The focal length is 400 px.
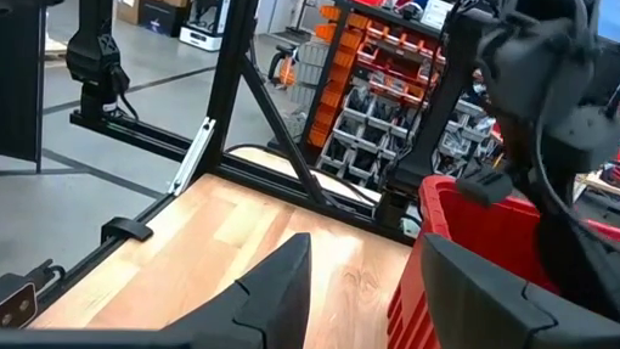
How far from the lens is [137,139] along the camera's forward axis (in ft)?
2.591

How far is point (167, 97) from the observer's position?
3.639m

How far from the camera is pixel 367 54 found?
2.464 m

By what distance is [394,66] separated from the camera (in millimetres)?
2410

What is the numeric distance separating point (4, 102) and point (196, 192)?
186.9 centimetres

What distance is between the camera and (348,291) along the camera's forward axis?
22.62 inches

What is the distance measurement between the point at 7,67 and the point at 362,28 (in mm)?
1897

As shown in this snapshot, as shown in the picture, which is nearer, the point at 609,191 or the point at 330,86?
the point at 609,191

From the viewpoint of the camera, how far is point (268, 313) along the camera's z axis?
6.3 cm

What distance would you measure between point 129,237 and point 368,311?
0.348 metres

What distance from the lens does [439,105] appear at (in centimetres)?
63.9

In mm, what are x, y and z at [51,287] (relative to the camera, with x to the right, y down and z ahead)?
(-278, 122, 430)

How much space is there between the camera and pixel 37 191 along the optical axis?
2017 millimetres

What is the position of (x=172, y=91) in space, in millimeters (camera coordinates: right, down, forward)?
(-1316, -789, 3822)

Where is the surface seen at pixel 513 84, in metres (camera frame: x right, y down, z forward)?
(0.161, -0.071, 0.303)

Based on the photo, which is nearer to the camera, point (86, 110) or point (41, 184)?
point (86, 110)

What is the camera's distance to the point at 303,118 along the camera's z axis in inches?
126.58

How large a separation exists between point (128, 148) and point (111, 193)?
579mm

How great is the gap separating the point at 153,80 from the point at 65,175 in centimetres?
203.3

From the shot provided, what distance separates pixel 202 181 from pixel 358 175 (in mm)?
1938

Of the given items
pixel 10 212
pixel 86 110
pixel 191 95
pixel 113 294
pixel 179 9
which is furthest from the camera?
pixel 179 9

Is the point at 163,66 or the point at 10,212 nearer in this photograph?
the point at 10,212

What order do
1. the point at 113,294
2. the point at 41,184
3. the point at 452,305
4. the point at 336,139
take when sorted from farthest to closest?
the point at 336,139
the point at 41,184
the point at 113,294
the point at 452,305
